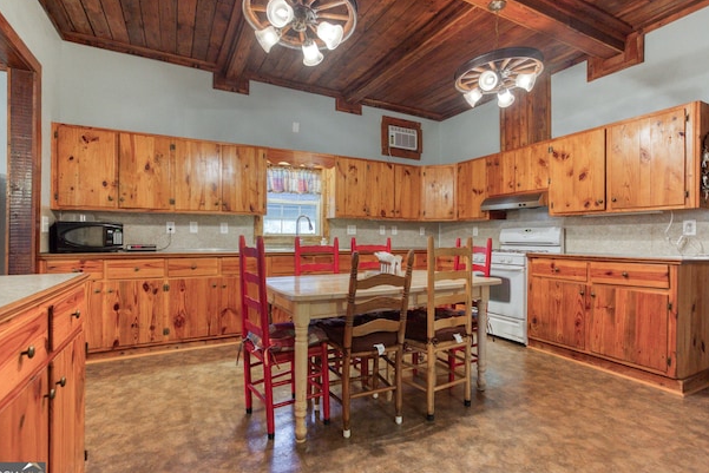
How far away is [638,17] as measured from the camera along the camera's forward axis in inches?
125

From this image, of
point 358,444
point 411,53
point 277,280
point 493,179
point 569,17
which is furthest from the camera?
point 493,179

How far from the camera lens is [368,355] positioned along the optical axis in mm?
2122

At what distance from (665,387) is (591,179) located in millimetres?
1821

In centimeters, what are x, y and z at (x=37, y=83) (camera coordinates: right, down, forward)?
(-245, -118, 269)

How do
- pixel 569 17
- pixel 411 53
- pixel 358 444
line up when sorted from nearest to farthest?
pixel 358 444, pixel 569 17, pixel 411 53

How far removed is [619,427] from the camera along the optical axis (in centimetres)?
211

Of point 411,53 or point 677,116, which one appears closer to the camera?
point 677,116

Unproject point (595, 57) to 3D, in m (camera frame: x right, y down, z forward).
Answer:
(2.44, -1.82, 3.65)

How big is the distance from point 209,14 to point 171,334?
295 cm

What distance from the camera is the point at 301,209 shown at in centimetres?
470

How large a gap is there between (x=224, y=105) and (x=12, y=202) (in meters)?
2.27

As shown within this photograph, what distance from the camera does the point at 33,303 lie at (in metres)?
0.95

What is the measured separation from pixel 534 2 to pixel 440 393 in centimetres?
302

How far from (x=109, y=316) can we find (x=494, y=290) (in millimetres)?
3846

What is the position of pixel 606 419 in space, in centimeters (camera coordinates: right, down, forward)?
(154, 111, 220)

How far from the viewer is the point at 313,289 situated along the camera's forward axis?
2055 millimetres

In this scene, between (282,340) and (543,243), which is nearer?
(282,340)

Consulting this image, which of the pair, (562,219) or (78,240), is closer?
(78,240)

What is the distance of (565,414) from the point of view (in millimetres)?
2244

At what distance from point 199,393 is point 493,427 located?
6.37ft

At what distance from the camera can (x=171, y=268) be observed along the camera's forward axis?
3.37 m

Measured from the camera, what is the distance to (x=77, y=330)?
4.60 feet
